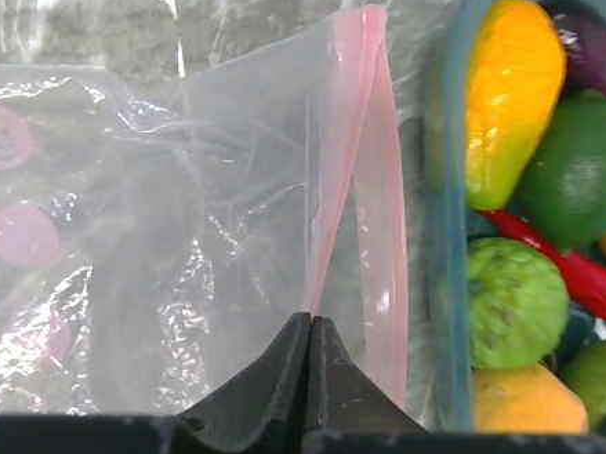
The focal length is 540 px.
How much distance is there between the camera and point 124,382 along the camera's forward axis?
28.0cm

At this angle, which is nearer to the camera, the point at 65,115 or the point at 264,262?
the point at 65,115

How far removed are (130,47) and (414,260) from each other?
19.3 cm

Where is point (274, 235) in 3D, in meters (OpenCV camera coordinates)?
(-0.015, 0.005, 0.298)

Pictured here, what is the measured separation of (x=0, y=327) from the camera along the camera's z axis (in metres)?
0.26

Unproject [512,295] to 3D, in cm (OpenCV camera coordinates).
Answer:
(10.9, 3.6, 27.2)

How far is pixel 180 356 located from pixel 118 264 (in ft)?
0.19

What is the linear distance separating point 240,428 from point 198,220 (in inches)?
8.59

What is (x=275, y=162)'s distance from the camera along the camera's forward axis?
294 mm

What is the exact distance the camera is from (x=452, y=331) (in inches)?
10.12

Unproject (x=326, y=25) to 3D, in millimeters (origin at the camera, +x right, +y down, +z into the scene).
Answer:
(13, -107, 294)

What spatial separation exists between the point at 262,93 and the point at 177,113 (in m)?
0.04

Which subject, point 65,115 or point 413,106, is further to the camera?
point 413,106

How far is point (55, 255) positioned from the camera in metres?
0.26

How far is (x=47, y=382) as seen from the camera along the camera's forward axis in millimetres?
269

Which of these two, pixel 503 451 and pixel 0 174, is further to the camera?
pixel 0 174

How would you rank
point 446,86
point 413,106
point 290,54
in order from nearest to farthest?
point 446,86 → point 290,54 → point 413,106

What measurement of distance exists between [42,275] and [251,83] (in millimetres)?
140

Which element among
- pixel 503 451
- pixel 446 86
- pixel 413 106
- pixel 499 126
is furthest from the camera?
pixel 413 106

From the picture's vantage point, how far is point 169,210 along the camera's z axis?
0.914ft

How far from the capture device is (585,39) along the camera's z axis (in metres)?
0.30

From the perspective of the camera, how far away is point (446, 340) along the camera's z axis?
10.63 inches
